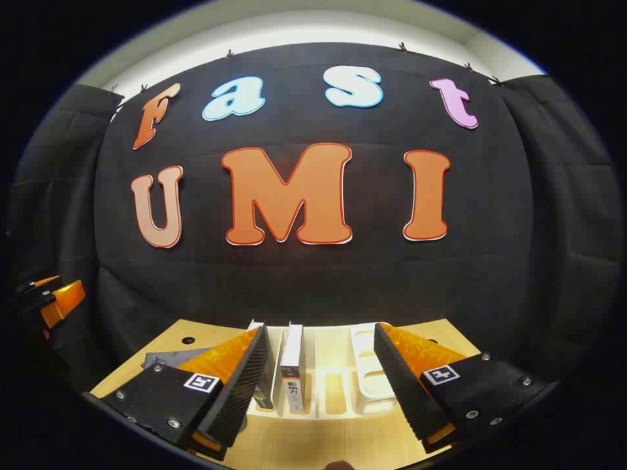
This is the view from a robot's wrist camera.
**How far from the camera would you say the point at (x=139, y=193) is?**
53.1 cm.

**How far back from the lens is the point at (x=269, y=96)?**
48.3 cm.

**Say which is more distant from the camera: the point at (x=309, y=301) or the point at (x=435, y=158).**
The point at (x=309, y=301).

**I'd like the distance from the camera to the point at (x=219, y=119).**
50.1 cm.

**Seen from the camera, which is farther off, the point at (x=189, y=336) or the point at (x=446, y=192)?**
The point at (x=189, y=336).

